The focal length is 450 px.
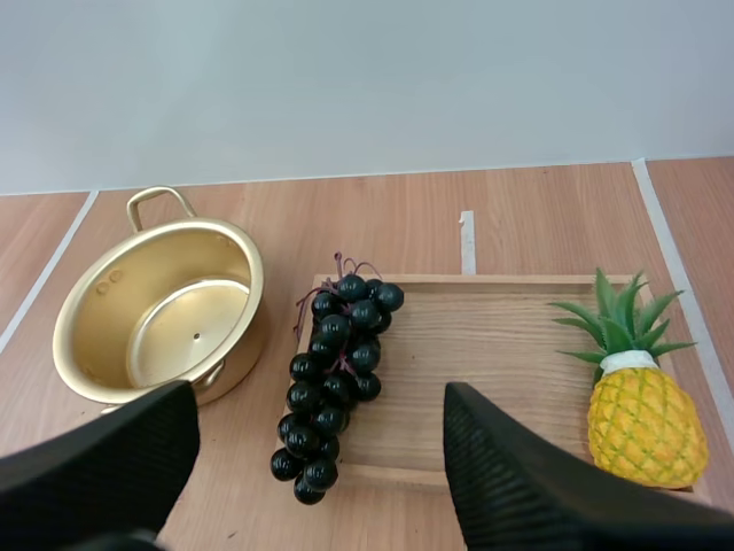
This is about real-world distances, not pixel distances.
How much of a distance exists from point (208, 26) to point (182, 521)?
38.0cm

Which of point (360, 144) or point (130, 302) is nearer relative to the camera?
point (130, 302)

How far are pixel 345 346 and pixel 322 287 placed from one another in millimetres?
60

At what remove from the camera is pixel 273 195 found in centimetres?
49.0

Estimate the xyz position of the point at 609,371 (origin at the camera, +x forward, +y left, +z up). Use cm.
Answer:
(27.0, -14.6, -5.6)

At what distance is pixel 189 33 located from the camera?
369 millimetres

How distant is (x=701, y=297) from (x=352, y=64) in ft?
1.099

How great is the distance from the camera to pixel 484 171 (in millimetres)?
455

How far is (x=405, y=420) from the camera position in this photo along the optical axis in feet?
1.035

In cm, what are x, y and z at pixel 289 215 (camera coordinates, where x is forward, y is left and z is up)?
(46.7, 8.5, 6.7)

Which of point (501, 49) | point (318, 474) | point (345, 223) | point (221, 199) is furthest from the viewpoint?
point (221, 199)

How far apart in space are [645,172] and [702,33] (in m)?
0.121

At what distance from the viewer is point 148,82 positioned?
1.351 feet

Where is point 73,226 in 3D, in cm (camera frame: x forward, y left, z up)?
(51.8, 34.7, 6.2)

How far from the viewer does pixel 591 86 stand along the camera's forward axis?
372 millimetres

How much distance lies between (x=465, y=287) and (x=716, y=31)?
0.263 m

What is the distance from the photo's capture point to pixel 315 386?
0.941 feet

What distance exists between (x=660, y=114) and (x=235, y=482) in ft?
1.511

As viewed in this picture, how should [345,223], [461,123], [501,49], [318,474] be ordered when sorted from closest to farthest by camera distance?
[318,474] < [501,49] < [461,123] < [345,223]

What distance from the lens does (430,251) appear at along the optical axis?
1.341 ft

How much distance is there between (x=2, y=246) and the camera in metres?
0.519

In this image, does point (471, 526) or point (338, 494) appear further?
point (338, 494)

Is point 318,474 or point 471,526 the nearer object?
point 471,526
